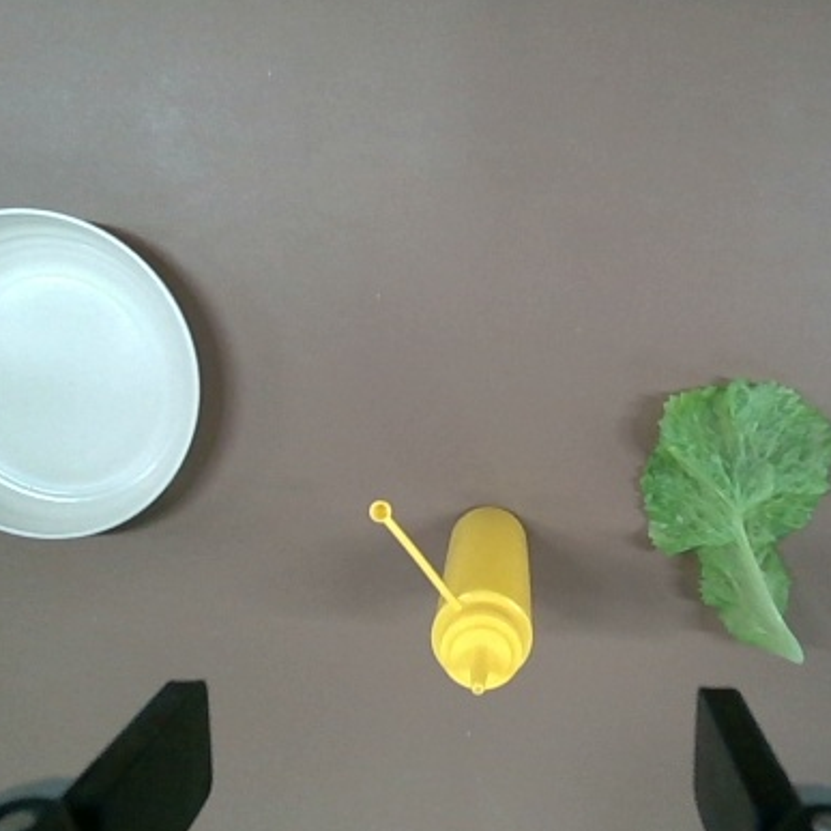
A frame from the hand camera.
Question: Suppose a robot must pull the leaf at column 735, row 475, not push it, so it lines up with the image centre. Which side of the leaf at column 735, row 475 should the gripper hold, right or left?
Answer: left

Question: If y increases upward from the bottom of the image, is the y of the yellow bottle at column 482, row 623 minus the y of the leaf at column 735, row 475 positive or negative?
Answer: negative

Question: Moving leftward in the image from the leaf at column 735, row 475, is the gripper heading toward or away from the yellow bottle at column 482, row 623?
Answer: toward

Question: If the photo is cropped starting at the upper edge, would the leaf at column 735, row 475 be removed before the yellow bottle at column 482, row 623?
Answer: yes

